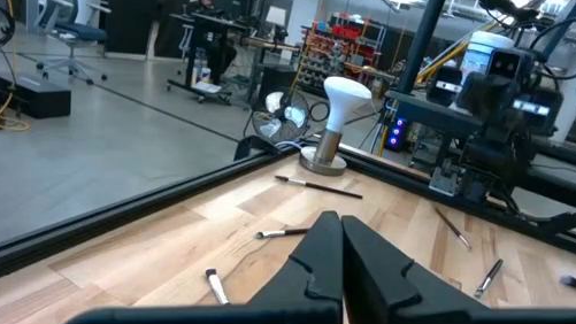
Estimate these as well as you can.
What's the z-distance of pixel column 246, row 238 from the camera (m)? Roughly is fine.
0.4 meters.

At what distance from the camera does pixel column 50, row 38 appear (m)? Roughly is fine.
3.6 meters.

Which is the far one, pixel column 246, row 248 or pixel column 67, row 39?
Pixel column 67, row 39.

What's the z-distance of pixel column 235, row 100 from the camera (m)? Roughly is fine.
3.4 meters.

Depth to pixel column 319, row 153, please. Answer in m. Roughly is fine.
0.6 meters.

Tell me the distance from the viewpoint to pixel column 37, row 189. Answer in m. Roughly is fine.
1.7 meters.

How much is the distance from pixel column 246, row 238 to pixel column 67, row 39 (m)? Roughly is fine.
3.8 meters.

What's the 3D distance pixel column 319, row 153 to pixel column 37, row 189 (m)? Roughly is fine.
1.6 meters.

